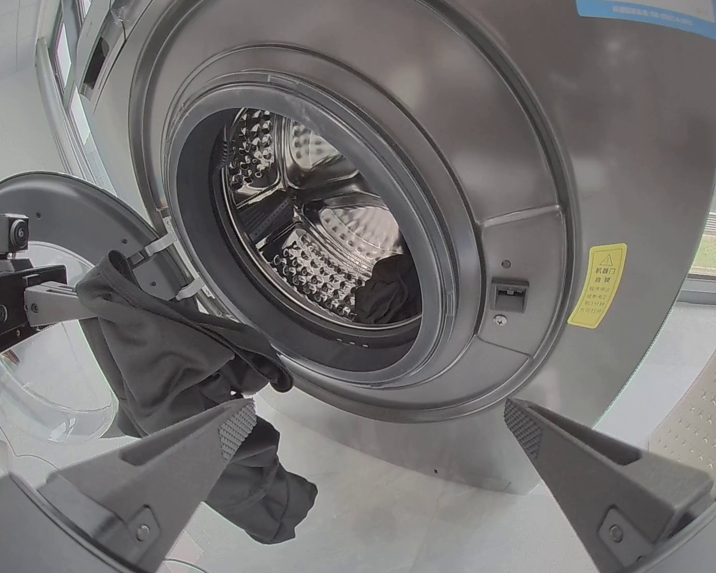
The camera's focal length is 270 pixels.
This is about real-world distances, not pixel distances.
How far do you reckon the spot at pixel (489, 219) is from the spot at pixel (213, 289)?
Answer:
Roughly 0.341 meters
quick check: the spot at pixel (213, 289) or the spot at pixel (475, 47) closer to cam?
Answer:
The spot at pixel (475, 47)
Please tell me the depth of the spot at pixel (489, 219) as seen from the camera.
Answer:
Roughly 0.124 meters
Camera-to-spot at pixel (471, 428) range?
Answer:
Roughly 0.252 meters
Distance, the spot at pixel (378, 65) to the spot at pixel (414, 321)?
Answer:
Roughly 0.262 meters
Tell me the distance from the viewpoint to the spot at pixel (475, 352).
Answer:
Roughly 0.186 meters
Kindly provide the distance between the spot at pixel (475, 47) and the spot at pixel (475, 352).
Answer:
Roughly 0.185 meters
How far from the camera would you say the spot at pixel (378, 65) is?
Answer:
Roughly 0.100 meters
